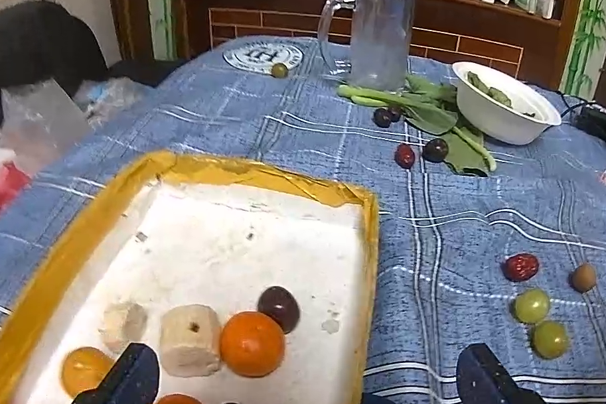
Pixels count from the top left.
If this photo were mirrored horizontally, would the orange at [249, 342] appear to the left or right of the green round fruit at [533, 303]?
right

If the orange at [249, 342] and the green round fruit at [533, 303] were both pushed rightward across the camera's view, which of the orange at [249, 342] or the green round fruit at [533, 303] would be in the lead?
the green round fruit

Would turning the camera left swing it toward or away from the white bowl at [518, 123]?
away from

